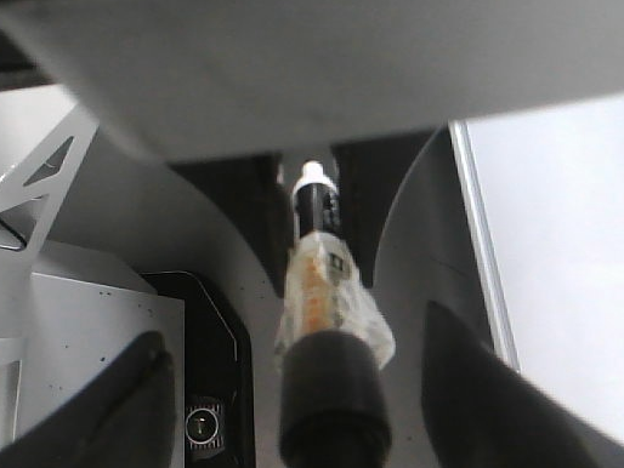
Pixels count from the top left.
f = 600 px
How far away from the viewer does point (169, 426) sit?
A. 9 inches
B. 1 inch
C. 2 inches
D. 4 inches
D
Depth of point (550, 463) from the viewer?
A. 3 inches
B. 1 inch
A
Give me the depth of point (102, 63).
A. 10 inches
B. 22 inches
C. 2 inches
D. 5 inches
C
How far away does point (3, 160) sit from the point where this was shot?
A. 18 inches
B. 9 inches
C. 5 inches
A
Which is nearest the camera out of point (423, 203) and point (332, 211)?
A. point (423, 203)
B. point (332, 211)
B
